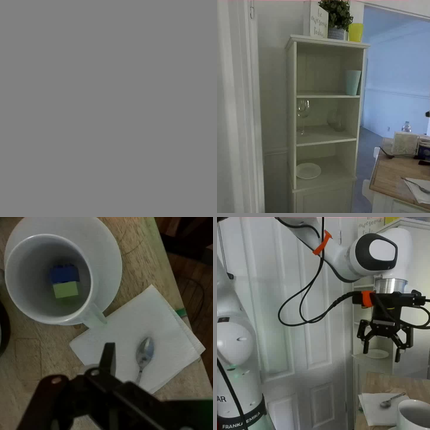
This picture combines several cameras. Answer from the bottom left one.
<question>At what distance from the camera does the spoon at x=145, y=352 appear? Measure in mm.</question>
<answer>339mm</answer>
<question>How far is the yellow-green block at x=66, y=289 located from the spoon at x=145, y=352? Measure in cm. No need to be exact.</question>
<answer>15cm</answer>
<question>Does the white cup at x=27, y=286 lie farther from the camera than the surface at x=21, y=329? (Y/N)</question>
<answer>N</answer>
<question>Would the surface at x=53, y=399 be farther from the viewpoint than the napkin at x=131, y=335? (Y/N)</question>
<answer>N</answer>
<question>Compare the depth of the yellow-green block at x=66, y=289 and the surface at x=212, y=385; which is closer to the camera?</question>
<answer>the yellow-green block at x=66, y=289</answer>
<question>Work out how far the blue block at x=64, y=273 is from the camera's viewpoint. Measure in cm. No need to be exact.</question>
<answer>31cm</answer>
